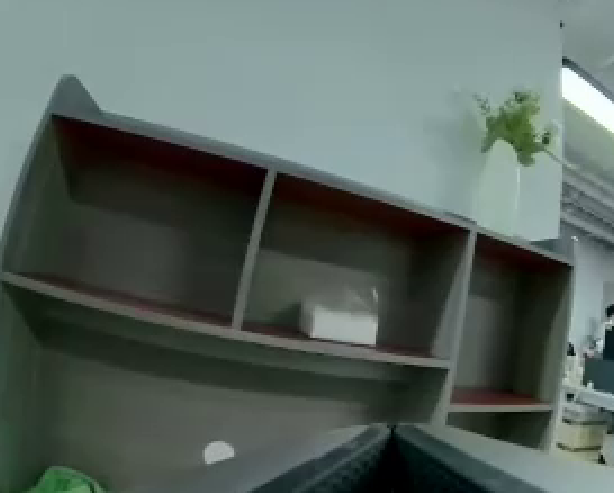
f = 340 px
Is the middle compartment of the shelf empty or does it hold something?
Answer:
It holds something.
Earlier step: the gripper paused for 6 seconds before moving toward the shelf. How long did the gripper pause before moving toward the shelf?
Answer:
6 seconds
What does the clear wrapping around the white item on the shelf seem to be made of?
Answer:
Thin transparent plastic
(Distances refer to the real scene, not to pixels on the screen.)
Distance, the spot at pixel 608,485 to the spot at pixel 286,43?
Answer:
71.5 centimeters
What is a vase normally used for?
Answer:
It is normally used for holding flowers or plant stems.
Which is nearer to the camera, would you say: the spot at pixel 286,43 or the pack at 336,323?
Answer:
the pack at 336,323
How far off is the spot at pixel 529,480 from the pack at 336,323?
Answer:
41.4 centimeters
